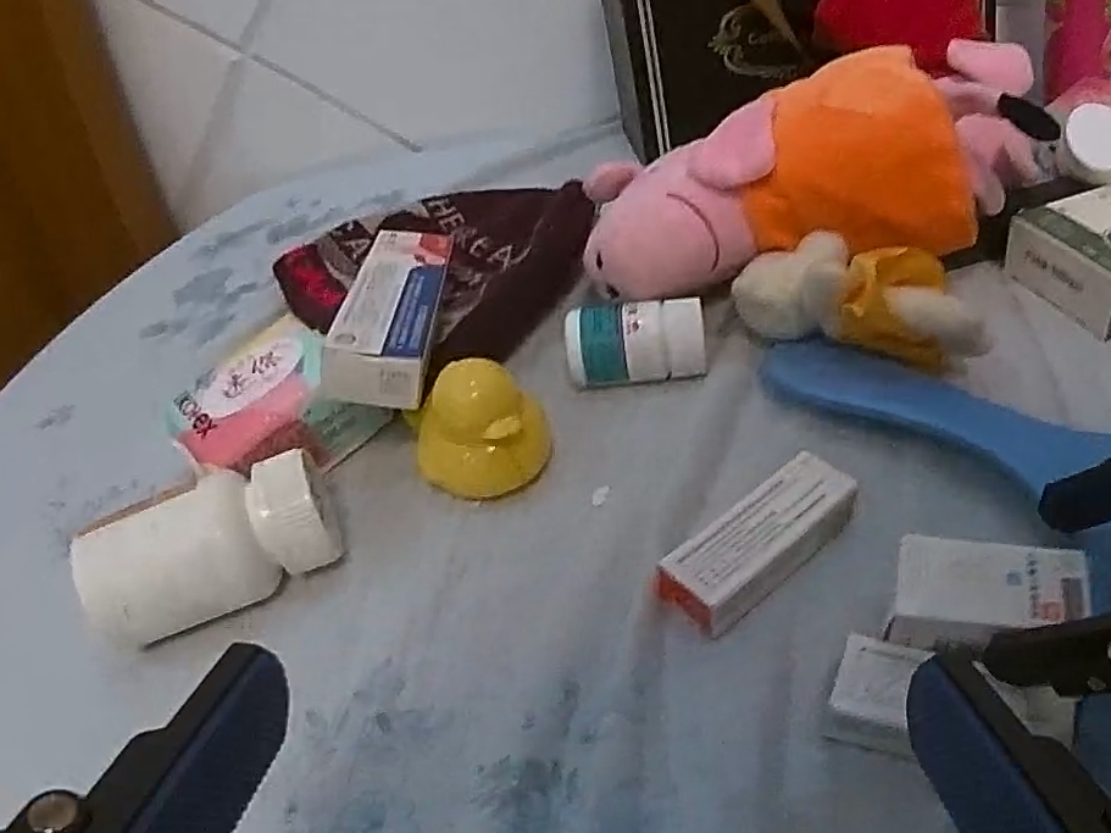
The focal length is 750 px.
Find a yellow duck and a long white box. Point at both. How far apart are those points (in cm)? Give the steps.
Yellow duck: pixel (483, 431), depth: about 26.7 cm
Long white box: pixel (757, 546), depth: about 22.9 cm
Offset in the image plane: about 9.7 cm
Depth offset = 26.7 - 22.9 = 3.8 cm
Total distance = sqrt(offset in the image plane^2 + depth offset^2) = sqrt(9.7^2 + 3.8^2) = 10.4 cm
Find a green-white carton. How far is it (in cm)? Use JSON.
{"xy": [1105, 248], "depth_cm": 29.3}
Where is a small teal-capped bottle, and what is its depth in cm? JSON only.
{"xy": [635, 342], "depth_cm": 30.6}
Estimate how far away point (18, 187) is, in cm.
54.5
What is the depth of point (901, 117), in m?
0.266
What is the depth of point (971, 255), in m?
0.353
